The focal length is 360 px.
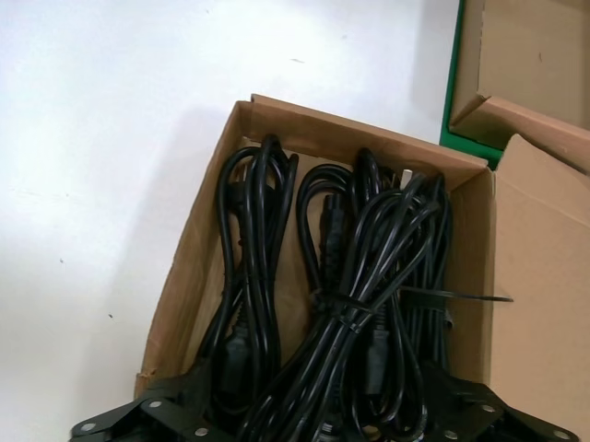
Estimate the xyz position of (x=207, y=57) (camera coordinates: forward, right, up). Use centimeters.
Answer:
(30.8, -7.6, 14.2)

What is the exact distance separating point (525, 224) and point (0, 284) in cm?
36.7

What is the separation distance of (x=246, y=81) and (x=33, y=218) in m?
0.194

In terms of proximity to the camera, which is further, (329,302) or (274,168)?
(274,168)

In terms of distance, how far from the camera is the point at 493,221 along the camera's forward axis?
0.812 ft

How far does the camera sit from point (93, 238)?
0.844 ft

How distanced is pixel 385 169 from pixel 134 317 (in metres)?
0.212

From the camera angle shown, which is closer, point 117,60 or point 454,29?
point 117,60

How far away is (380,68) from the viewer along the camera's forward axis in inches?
13.10

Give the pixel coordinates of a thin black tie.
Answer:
(442, 295)

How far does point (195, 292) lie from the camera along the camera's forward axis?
0.795ft

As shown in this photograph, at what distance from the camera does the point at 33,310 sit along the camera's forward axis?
0.240 m

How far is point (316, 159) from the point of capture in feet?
0.951

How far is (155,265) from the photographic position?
25.9 centimetres

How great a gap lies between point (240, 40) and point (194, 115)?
85 millimetres

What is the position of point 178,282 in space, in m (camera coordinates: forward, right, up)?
(0.216, -0.071, -0.035)

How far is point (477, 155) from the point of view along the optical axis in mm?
325

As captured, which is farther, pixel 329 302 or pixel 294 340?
pixel 294 340
